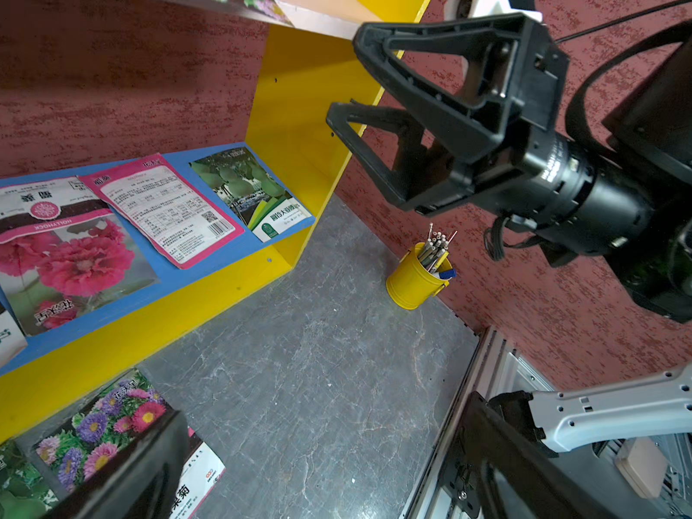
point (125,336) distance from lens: 38.0 cm
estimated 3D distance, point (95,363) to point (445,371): 59.6 cm
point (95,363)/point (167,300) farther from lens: Point (167,300)
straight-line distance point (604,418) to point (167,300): 59.9 cm
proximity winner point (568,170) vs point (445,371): Point (568,170)
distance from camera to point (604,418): 37.2 cm
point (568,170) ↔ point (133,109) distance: 61.3 cm
